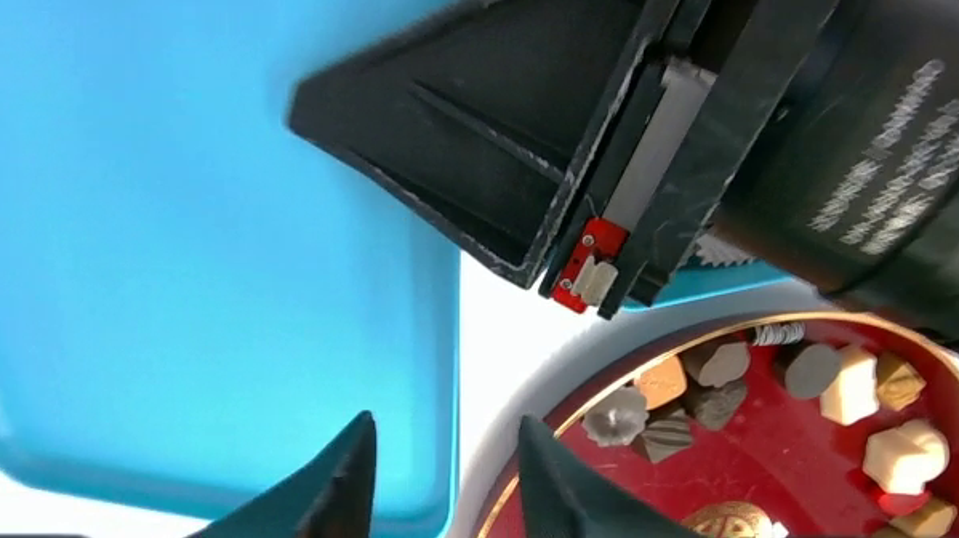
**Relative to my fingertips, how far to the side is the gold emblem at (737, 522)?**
15.7 cm right, roughly.

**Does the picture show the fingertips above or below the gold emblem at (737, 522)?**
In the picture, the fingertips are above the gold emblem at (737, 522).

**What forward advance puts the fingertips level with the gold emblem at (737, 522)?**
The gold emblem at (737, 522) is 6.4 cm ahead.

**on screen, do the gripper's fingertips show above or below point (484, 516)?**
In the 2D image, the gripper's fingertips are above point (484, 516).

